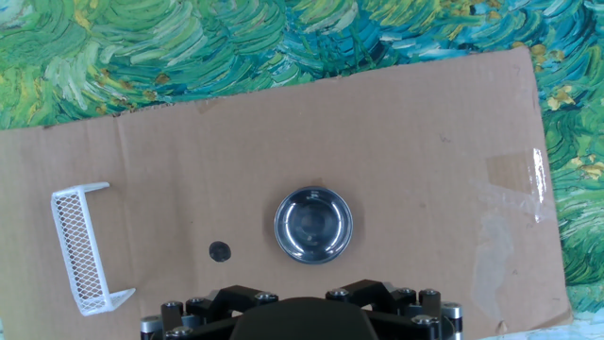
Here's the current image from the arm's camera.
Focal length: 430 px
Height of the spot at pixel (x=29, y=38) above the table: 0.0 cm
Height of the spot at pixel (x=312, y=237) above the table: 1.9 cm
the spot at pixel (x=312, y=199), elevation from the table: 2.1 cm
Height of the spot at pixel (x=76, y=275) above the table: 5.4 cm
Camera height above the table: 44.7 cm
